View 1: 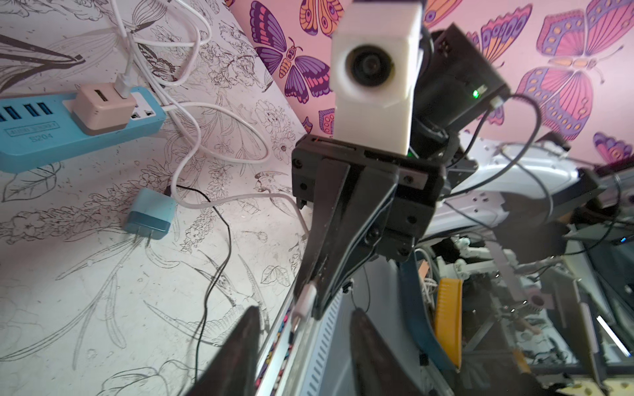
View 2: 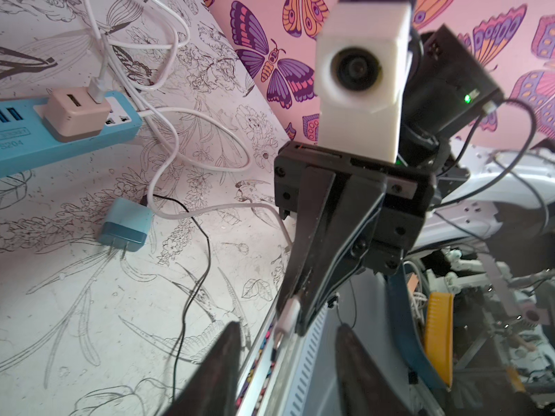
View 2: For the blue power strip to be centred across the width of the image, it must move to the right.
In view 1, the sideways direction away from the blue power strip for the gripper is right.
